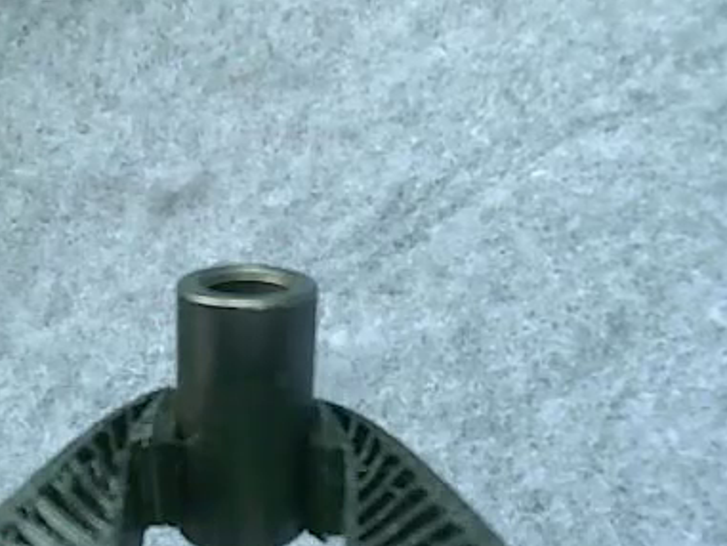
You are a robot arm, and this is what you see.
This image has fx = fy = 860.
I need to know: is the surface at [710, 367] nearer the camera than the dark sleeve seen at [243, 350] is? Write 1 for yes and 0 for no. 0
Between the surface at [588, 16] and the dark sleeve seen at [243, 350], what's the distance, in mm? around 121 mm
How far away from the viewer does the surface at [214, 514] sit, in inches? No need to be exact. around 5 in
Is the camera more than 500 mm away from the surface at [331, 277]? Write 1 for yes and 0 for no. 0
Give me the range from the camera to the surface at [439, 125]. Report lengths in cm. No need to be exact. around 19 cm
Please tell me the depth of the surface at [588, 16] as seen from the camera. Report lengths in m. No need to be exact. around 0.19 m
